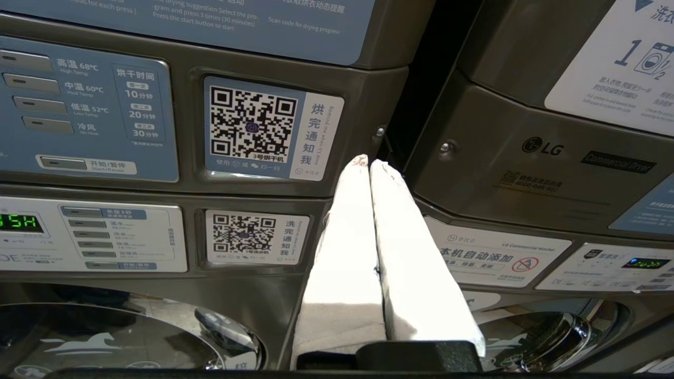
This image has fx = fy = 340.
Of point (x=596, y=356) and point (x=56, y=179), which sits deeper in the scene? point (x=596, y=356)
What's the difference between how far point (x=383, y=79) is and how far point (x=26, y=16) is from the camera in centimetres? about 7.3 cm
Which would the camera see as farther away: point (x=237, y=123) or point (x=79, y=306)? point (x=79, y=306)
